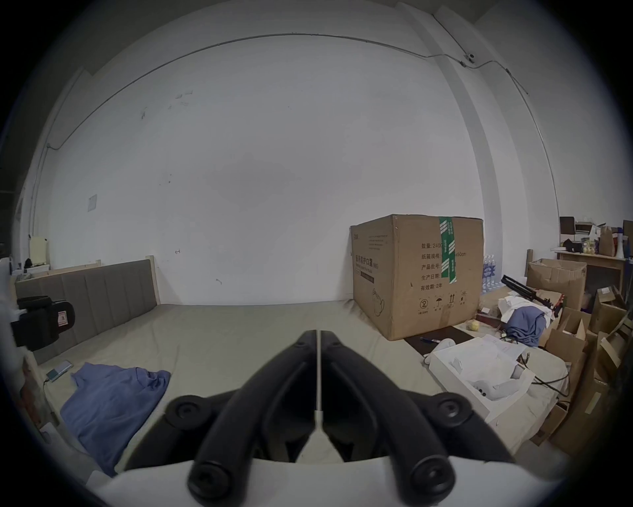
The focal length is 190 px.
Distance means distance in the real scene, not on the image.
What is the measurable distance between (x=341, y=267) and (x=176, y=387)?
1112 millimetres

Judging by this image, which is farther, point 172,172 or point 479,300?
point 172,172

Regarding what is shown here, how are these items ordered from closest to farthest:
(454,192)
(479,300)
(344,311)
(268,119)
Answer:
1. (479,300)
2. (344,311)
3. (268,119)
4. (454,192)

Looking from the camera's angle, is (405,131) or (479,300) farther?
(405,131)

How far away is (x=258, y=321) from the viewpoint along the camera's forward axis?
3.024ft

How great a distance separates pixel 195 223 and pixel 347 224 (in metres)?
1.067

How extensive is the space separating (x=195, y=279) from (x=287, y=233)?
75.6cm

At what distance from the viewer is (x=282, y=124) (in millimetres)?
1162

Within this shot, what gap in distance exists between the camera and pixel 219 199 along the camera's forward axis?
3.799ft

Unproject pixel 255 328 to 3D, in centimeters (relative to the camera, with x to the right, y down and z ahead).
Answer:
(-29.5, 36.0, 83.4)

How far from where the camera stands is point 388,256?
2.271 feet

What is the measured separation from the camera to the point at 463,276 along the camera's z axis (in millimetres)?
668

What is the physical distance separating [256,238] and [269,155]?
1.918 feet

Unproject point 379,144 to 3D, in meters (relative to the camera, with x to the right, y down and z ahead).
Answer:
(0.483, -0.828, 1.219)

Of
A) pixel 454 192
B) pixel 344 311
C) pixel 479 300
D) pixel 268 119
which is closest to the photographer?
pixel 479 300

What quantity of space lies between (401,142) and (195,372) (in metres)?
1.841

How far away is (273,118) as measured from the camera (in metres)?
1.153

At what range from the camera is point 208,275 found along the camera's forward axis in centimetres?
117.9

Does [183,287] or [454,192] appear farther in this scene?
[454,192]

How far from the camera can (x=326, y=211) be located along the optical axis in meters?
1.225

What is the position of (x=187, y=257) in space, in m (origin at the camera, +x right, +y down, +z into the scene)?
(-0.930, 0.028, 1.158)

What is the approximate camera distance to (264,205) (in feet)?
3.903

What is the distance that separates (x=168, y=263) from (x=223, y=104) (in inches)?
53.22
